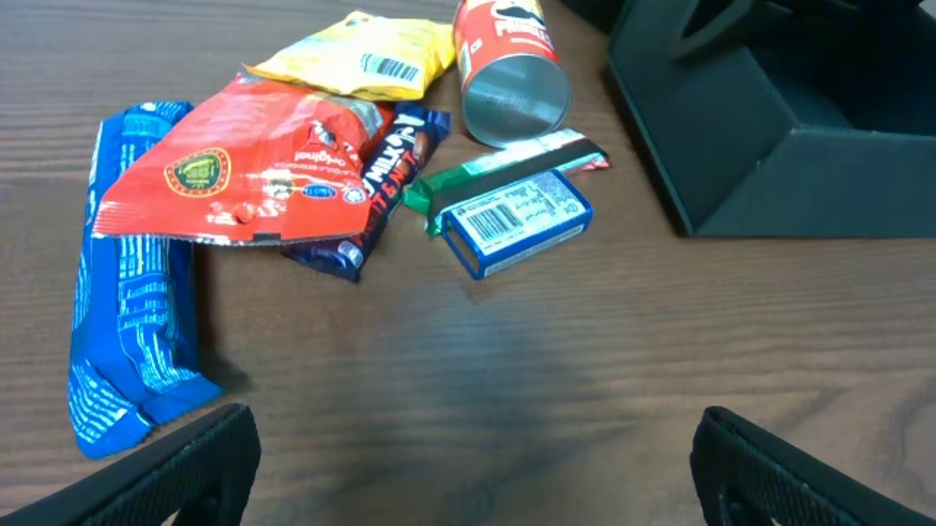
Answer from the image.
What's the end-effector-frame vertical offset between the gripper's line and the can at column 515, row 81?
up by 4.5 cm

Looking at this frame, how far are the fingertips from the red snack bag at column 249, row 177?
~17.2 cm

find the forward offset of the blue packet at column 138, row 385 from the fingertips along the gripper's pointing direction
~6.7 cm

Please estimate how far the can at column 515, row 81 lies ahead of the gripper tips along its pointing axis.
~23.1 cm

Which way is the blue packet at column 138, row 385 from the fingertips, left or right, and how far?
left by 12.5 cm

What is the lateral distance, with direction, from the gripper tips to the can at column 515, row 81?
right by 2.6 cm

